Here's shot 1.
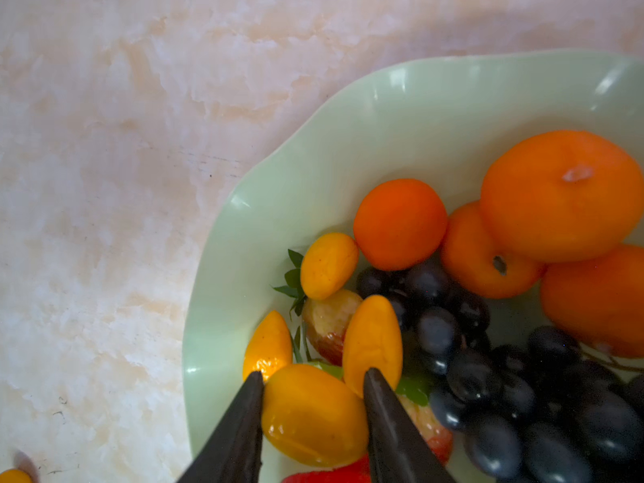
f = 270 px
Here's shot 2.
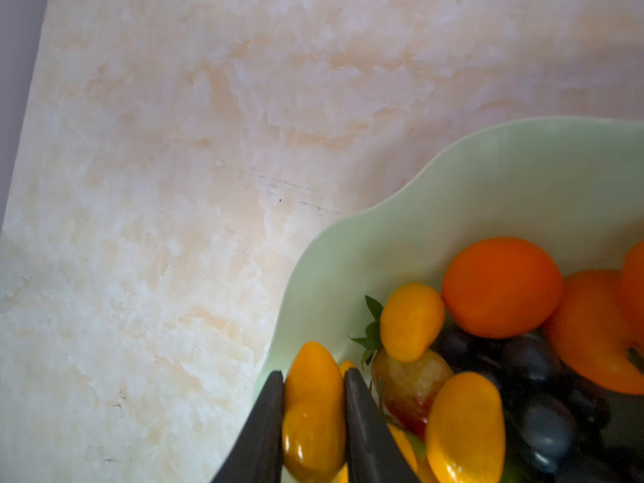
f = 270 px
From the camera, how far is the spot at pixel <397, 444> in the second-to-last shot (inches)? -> 2.6 in
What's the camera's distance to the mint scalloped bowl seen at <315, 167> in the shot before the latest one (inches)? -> 4.4 in
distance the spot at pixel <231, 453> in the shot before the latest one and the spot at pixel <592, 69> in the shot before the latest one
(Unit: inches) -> 5.6 in
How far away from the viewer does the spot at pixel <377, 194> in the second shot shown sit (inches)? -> 6.5 in
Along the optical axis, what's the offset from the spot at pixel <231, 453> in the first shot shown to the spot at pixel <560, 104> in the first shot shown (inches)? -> 1.1 in
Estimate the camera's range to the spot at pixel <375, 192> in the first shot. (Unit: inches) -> 4.9 in
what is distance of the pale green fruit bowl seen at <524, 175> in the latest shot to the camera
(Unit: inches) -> 3.7 in
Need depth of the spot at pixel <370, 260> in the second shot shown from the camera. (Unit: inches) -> 4.7 in
